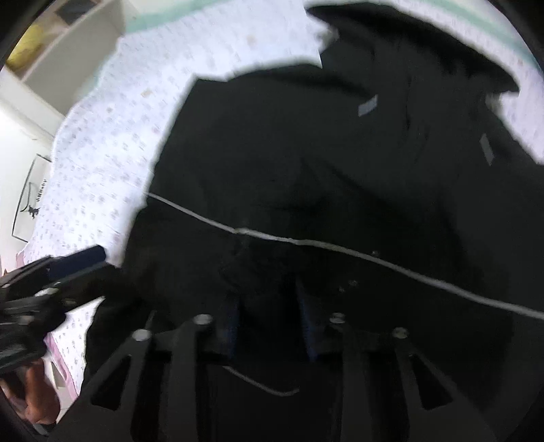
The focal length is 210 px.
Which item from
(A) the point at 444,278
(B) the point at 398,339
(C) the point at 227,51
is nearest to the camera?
(B) the point at 398,339

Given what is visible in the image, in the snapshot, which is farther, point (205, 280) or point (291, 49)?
point (291, 49)

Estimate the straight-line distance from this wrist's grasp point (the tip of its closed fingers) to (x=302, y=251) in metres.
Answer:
0.046

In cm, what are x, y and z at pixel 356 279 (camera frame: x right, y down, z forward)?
(6.6, 4.0, 14.8)

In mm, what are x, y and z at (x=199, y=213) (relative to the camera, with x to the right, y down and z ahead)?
(-68, -13, 189)

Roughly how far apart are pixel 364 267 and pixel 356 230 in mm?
30

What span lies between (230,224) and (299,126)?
11.3cm

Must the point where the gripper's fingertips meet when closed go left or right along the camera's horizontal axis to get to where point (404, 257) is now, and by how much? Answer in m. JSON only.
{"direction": "right", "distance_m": 0.105}

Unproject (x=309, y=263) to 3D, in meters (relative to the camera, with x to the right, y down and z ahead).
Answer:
(0.031, 0.028, 0.159)

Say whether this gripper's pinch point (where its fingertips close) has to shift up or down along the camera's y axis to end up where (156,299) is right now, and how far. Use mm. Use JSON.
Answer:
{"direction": "down", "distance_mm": 34}

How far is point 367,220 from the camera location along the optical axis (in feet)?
0.511

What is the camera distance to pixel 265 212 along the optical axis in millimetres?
174

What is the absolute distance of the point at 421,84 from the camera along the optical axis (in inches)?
5.78

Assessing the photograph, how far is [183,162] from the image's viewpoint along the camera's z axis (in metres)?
0.205

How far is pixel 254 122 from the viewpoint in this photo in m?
0.190

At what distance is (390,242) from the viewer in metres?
0.146

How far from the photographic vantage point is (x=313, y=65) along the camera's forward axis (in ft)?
0.619

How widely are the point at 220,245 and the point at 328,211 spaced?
96mm

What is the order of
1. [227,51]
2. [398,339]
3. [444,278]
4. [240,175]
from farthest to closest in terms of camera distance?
[227,51] > [240,175] > [444,278] > [398,339]

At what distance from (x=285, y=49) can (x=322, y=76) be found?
0.145m

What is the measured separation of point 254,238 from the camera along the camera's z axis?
17.2cm

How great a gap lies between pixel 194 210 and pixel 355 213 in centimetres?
14.5

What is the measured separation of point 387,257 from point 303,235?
0.235 ft

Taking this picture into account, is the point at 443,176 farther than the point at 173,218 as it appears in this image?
No

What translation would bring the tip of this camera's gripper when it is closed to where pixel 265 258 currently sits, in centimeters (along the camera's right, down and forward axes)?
(-0.5, -1.2, 3.3)

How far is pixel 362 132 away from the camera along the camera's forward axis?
0.164m
